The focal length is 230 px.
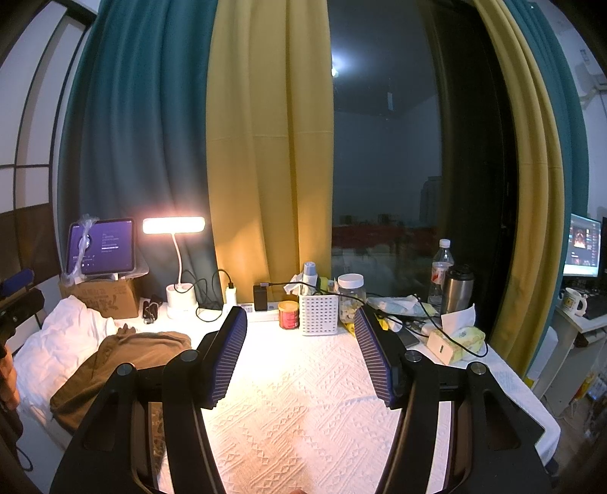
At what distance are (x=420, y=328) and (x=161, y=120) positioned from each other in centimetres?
86.5

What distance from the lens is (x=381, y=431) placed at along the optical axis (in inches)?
10.88

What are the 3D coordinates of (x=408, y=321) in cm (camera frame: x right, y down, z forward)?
(28.1, 19.9, 56.4)

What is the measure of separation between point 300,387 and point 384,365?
1.293 feet

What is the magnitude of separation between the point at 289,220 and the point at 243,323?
539 millimetres

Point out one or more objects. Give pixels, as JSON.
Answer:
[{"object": "white pillow", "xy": [56, 342]}]

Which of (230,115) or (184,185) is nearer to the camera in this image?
(230,115)

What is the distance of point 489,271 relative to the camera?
0.754 m

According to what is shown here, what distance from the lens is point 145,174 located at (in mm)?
517

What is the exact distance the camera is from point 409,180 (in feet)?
2.886

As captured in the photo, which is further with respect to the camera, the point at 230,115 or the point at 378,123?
the point at 378,123

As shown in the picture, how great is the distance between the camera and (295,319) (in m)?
0.598

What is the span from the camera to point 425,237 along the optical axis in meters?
0.930

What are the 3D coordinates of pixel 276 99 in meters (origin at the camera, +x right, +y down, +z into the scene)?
(-0.067, -0.377, 0.513)

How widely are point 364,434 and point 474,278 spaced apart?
1.467ft

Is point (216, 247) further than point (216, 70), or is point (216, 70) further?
point (216, 247)

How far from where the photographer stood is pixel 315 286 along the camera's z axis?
580 millimetres

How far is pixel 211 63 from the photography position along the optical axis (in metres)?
0.431
